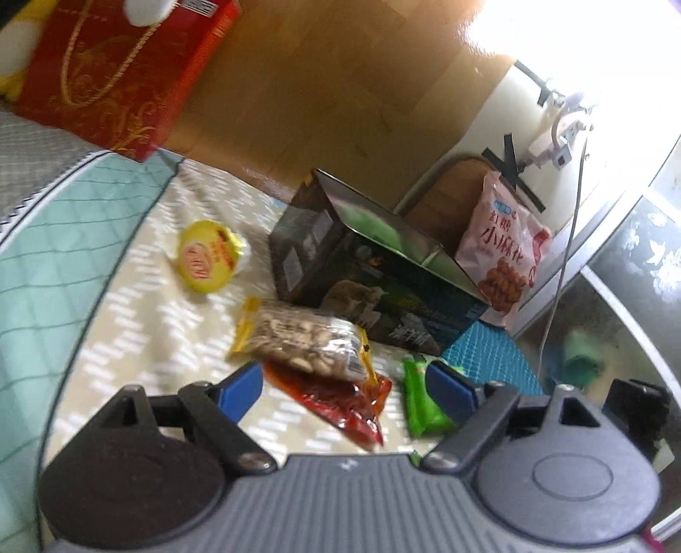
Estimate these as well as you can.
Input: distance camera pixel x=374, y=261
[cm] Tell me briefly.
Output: 22.5cm.
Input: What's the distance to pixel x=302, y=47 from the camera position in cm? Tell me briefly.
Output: Somewhere near 30.7cm.
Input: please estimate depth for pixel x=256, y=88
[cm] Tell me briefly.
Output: Maybe 33.4cm.
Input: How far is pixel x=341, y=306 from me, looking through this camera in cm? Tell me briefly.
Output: Somewhere near 24.4cm.
